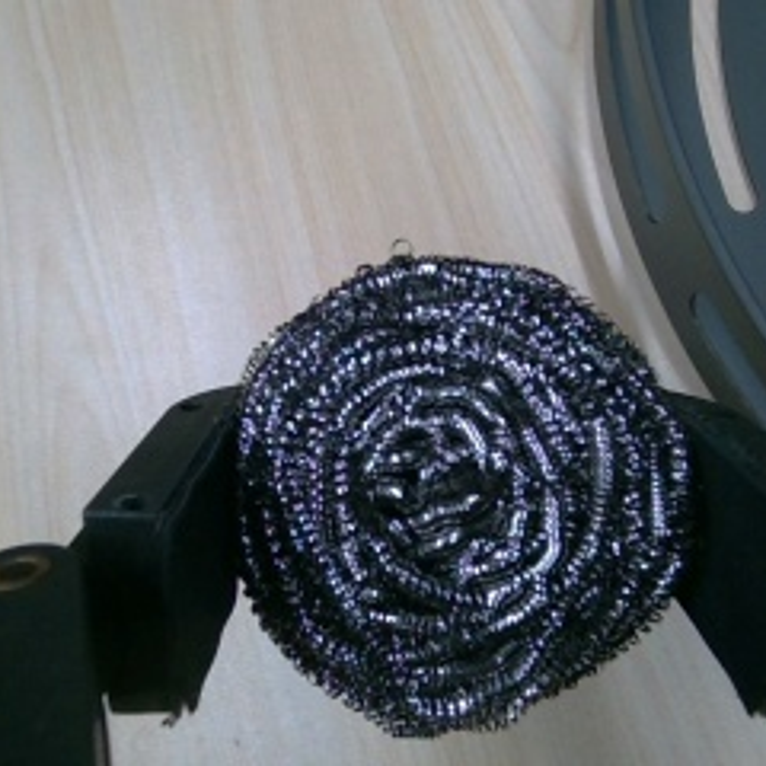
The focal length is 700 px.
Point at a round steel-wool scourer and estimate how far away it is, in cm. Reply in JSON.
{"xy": [467, 467], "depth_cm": 6.9}
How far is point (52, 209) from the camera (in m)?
0.211
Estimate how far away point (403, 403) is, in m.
0.072
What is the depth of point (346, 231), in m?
0.200
